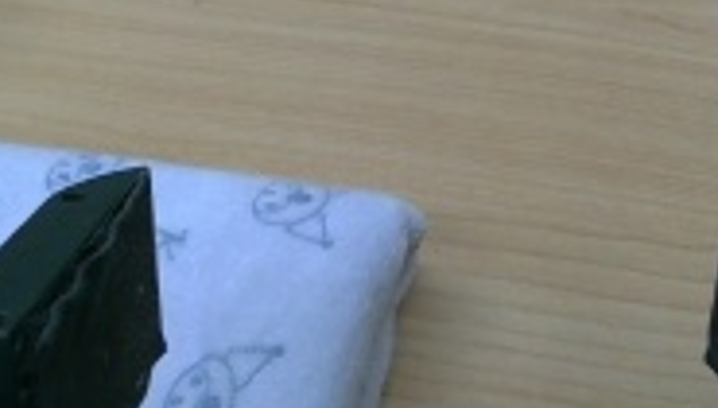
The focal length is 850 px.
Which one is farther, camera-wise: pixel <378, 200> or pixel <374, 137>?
Pixel <374, 137>.
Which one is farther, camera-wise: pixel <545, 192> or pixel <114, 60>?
Pixel <114, 60>.
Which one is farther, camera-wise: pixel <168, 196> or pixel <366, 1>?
Pixel <366, 1>.
